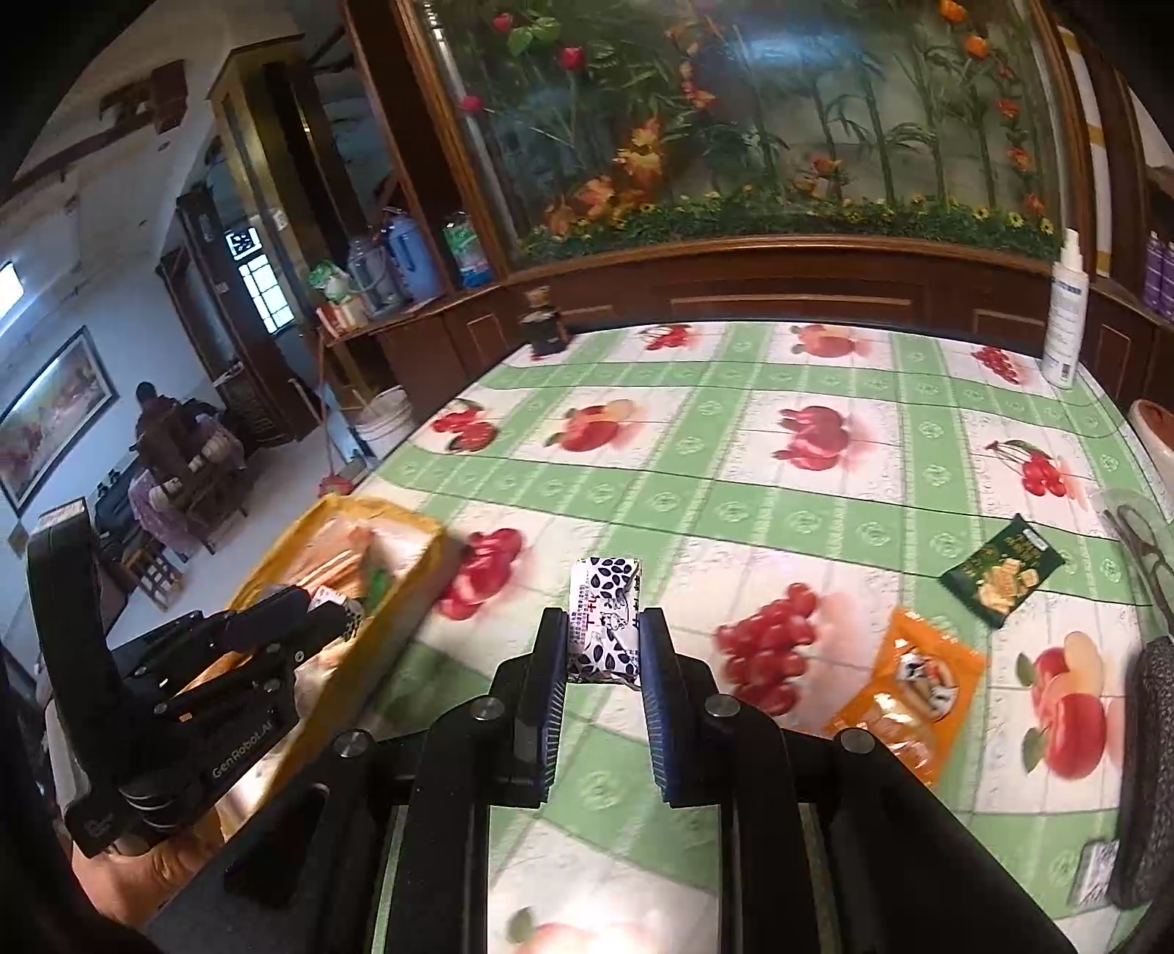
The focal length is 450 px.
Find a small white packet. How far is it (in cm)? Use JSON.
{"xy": [605, 584], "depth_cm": 12.1}
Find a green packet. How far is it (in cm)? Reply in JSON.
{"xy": [984, 584], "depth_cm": 18.2}
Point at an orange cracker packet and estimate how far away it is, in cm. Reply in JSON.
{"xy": [915, 704], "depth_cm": 15.5}
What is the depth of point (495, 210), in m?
1.209
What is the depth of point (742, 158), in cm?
85.7
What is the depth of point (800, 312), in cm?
101.3
